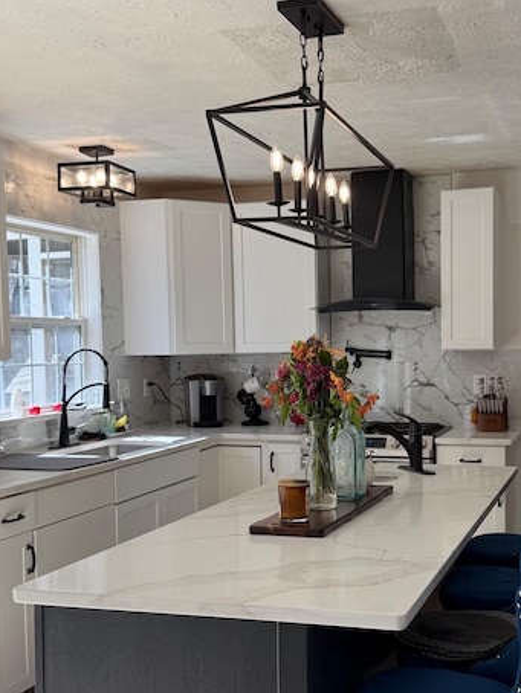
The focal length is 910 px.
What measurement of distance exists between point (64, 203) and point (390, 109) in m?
2.03

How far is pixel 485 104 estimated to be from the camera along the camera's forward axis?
393 centimetres

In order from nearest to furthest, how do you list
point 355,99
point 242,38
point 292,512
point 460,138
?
point 292,512
point 242,38
point 355,99
point 460,138

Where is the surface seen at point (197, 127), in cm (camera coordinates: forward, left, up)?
(436, 29, 102)

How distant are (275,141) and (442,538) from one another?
2706 millimetres

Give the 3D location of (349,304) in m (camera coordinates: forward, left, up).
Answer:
(5.39, -0.53, 0.25)

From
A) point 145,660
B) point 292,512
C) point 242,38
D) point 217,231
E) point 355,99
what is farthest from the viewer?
point 217,231

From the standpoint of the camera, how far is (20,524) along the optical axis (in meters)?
3.60

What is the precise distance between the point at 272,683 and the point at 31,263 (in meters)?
3.63

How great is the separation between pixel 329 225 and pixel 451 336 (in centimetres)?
276

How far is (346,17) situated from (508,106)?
1.35 meters

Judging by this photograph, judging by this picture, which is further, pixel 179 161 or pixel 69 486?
pixel 179 161

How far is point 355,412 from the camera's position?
2624 mm

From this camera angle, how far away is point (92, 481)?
409 cm

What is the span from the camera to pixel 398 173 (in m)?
5.29

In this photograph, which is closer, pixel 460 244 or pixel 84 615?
pixel 84 615

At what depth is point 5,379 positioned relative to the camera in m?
4.76

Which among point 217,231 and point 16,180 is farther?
point 217,231

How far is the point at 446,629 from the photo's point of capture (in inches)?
94.4

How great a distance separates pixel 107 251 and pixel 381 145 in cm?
179

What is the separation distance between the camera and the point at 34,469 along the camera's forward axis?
3.97 meters

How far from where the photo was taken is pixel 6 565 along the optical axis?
3.52m

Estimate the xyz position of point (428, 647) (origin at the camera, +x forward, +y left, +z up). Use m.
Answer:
(2.28, -0.43, -0.78)
